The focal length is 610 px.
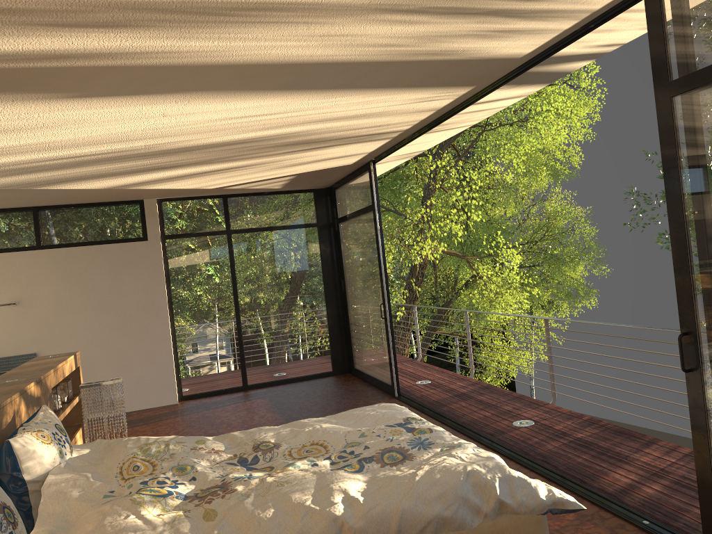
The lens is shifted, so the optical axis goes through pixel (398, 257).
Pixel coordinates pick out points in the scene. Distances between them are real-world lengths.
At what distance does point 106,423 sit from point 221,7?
3183 millimetres

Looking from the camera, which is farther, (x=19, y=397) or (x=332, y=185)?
(x=332, y=185)

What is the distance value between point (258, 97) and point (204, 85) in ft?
1.36

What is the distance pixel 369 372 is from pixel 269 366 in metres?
1.44

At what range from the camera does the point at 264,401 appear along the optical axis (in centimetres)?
696

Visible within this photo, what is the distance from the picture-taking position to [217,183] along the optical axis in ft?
17.0

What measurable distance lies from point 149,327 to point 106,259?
0.94 m

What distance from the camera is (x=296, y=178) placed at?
629 centimetres

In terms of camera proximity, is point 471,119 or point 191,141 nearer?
point 191,141

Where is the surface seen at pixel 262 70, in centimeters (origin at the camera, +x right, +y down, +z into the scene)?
(-54, -74, 242)

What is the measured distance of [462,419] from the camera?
5.28m

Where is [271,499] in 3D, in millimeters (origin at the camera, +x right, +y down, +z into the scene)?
(-464, 877, 2230)

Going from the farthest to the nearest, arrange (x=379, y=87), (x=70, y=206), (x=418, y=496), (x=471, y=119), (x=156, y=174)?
1. (x=70, y=206)
2. (x=471, y=119)
3. (x=156, y=174)
4. (x=379, y=87)
5. (x=418, y=496)

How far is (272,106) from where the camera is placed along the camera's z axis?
9.92ft

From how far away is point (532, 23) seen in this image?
2.76 metres

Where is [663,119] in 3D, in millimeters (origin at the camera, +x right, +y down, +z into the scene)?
(1122, -584, 2604)

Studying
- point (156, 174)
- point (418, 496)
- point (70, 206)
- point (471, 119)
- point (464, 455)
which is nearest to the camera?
point (418, 496)

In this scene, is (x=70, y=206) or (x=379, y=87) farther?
(x=70, y=206)

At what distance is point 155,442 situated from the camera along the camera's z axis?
2913 millimetres

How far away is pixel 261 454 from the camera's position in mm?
2896

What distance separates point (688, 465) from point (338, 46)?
10.4 ft

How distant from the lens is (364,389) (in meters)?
7.06

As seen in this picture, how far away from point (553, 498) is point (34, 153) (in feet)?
8.67
